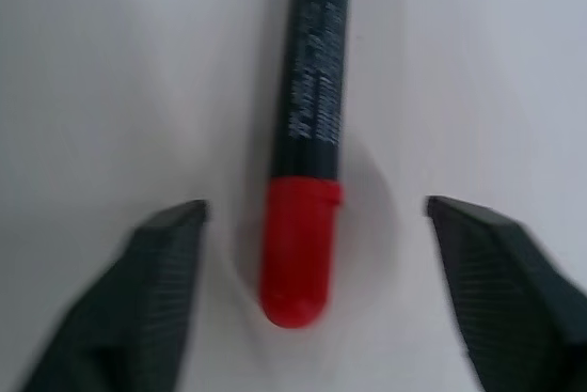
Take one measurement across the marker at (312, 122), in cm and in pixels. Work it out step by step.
True span: about 1.6 cm
Opposite edges: (276, 118), (341, 126)
Span in the image = sqrt((341 - 276)^2 + (126 - 118)^2) = 65 px
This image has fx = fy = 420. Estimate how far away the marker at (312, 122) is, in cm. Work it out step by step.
Depth = focal length * true span / span in the image = 420 * 1.6 / 65 = 10.3 cm
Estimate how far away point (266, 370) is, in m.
0.098
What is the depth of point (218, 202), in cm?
10.8
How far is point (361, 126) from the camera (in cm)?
11.9
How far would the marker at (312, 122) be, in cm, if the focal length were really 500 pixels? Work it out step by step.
Depth = focal length * true span / span in the image = 500 * 1.6 / 65 = 12.3 cm
